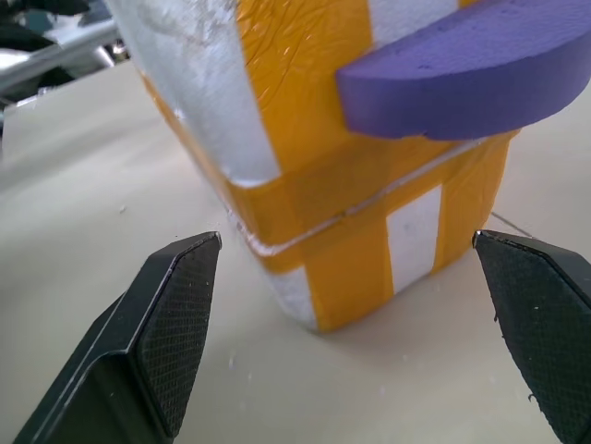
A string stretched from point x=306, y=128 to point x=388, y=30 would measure 0.036 m.
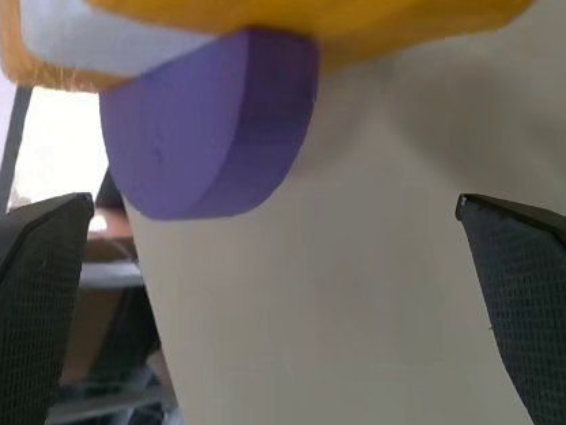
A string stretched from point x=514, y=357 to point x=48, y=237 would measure 0.074 m.
